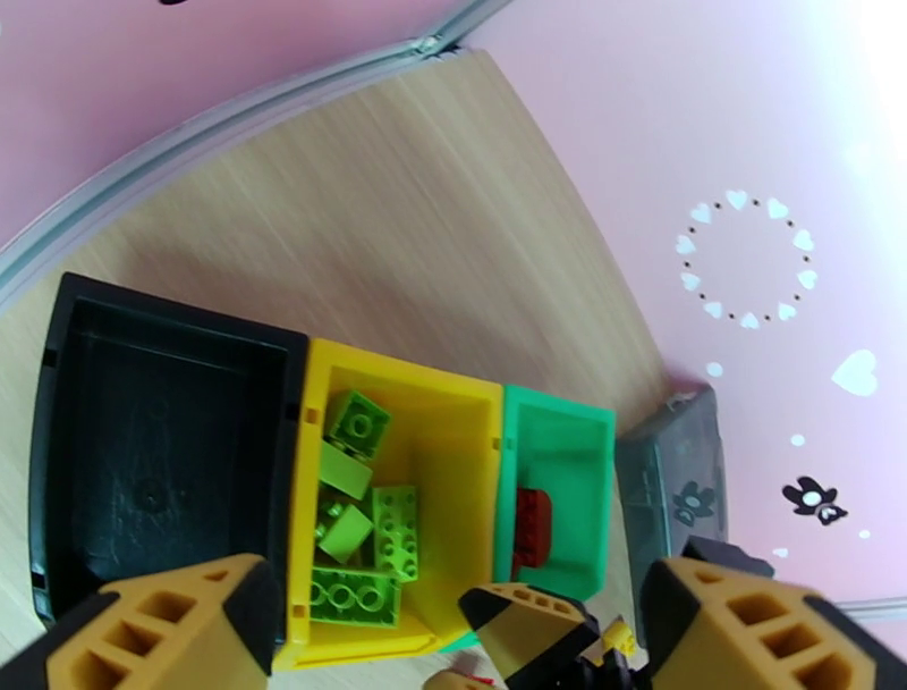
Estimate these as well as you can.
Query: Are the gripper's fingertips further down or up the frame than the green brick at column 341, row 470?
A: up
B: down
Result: B: down
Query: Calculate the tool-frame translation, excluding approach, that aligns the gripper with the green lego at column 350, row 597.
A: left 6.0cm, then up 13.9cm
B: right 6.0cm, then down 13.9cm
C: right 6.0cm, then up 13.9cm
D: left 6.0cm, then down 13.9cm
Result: D: left 6.0cm, then down 13.9cm
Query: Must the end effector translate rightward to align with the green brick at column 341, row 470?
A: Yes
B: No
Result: B: No
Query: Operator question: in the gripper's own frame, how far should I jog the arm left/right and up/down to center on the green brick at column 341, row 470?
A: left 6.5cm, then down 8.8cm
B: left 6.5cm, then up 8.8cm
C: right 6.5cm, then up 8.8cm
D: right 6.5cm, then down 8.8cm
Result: A: left 6.5cm, then down 8.8cm
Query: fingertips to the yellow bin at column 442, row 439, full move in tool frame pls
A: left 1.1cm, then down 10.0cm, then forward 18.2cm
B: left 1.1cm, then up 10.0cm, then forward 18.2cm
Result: A: left 1.1cm, then down 10.0cm, then forward 18.2cm
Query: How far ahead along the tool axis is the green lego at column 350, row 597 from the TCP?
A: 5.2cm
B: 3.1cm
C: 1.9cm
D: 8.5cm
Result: D: 8.5cm
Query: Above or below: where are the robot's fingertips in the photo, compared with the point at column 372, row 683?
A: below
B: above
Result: B: above
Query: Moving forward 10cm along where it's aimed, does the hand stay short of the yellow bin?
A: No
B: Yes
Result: B: Yes
